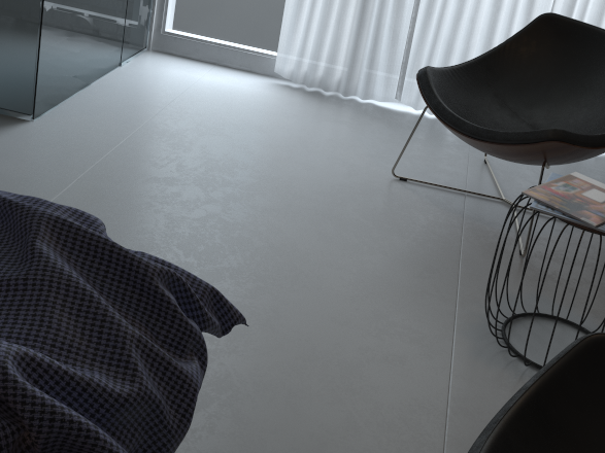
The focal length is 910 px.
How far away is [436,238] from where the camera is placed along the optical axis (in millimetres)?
3123

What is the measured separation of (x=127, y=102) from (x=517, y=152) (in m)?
1.68

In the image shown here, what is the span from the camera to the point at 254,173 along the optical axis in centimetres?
336

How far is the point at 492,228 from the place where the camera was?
10.7 ft

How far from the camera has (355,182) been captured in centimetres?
344

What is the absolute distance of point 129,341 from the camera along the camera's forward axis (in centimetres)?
136

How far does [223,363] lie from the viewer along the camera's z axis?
2.30 m

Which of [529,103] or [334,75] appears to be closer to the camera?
[529,103]

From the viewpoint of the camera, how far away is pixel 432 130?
13.6ft

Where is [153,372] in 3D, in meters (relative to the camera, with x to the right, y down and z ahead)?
(-0.22, 0.21, 1.38)

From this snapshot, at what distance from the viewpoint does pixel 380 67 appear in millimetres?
4273

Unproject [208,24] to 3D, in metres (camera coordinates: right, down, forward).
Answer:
(-0.47, -1.01, 4.48)

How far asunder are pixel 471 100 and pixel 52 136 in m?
1.58

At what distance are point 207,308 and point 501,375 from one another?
3.59 ft

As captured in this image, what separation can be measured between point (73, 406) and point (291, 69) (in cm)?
328

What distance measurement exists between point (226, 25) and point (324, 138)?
3.35 feet

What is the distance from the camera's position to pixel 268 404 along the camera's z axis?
2.19m

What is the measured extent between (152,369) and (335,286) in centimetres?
137

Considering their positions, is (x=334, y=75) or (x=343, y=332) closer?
(x=343, y=332)

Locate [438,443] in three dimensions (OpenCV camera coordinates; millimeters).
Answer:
(312, 489, 2164)

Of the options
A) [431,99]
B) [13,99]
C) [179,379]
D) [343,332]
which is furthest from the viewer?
[13,99]

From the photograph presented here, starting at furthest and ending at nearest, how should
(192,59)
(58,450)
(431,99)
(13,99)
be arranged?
(192,59), (13,99), (431,99), (58,450)
